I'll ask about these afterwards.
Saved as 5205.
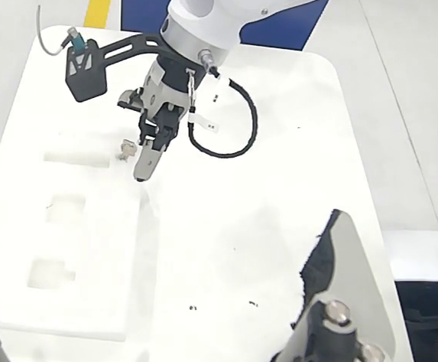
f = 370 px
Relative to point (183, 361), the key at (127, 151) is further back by 9.9 cm.
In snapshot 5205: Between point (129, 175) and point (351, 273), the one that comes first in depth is point (351, 273).
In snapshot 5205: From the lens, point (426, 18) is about 222.9 cm away.
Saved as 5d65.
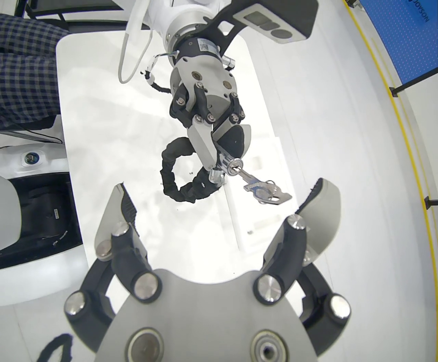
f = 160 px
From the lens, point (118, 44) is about 45.6 cm away.
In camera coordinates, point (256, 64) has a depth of 135.6 cm.
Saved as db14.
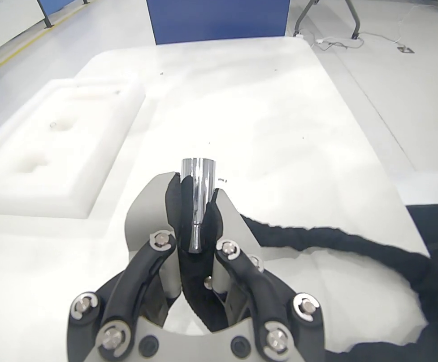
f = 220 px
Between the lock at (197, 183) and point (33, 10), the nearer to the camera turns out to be the lock at (197, 183).
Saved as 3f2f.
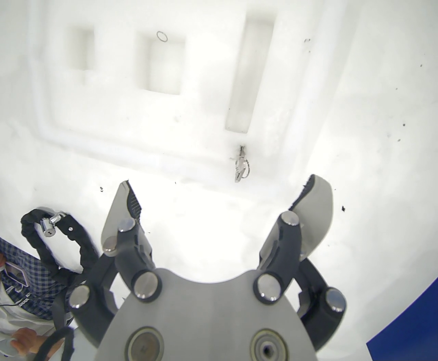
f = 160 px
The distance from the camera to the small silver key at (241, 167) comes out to 16.8 cm.
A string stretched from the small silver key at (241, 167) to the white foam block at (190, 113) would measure 7.4 cm.
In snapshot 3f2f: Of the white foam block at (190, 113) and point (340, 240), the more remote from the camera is point (340, 240).
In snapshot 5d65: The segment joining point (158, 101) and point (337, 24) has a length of 277.4 cm.
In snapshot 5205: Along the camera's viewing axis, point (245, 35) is 81.6 cm out.
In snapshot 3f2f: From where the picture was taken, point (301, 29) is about 12.0 cm away.
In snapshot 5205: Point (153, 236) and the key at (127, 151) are 13.2 cm apart.
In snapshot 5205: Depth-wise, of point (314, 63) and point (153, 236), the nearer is point (153, 236).
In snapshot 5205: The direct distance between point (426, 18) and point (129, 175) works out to 229.6 cm.
